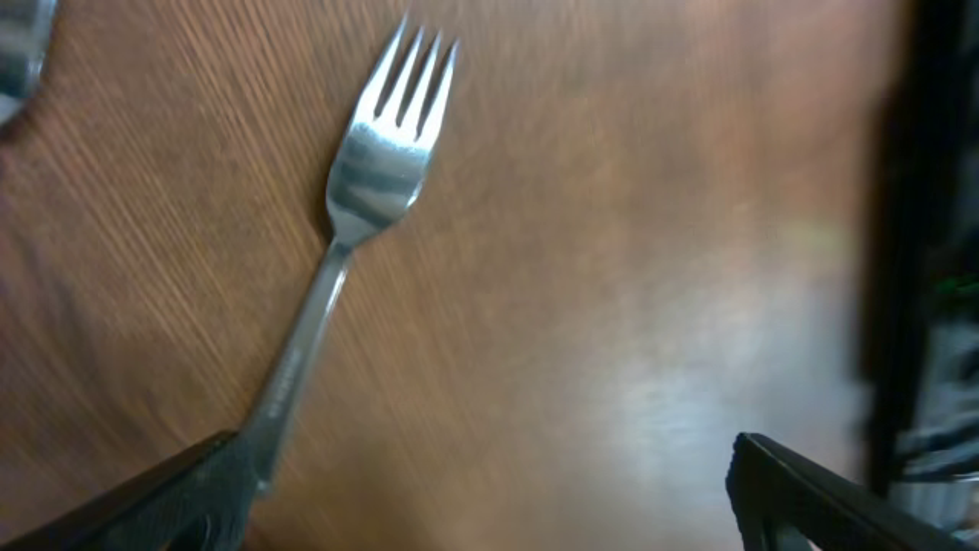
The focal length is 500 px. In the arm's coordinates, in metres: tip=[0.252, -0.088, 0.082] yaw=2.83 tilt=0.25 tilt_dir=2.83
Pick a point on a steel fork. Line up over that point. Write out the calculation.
Steel fork: at (360, 199)
Spot straight below the gripper: (420, 263)
Error right in the image ~ -0.018 m
Error up in the image ~ 0.029 m
Image right, in the arm's axes = (cos(yaw), sin(yaw)) = (cos(2.83), sin(2.83)) = (-0.952, 0.307)
Image up, in the arm's axes = (-sin(yaw), cos(yaw)) = (-0.307, -0.952)
Move = error right * image right + error up * image up = -0.018 * (-0.952, 0.307) + 0.029 * (-0.307, -0.952) = (0.008, -0.033) m
Goal = tip + move = (0.252, -0.088) + (0.008, -0.033) = (0.260, -0.121) m
Length of the move = sqrt(0.008**2 + (-0.033)**2) = 0.034 m
Already lined up (within 0.02 m)? 0.034 >= 0.02, so no
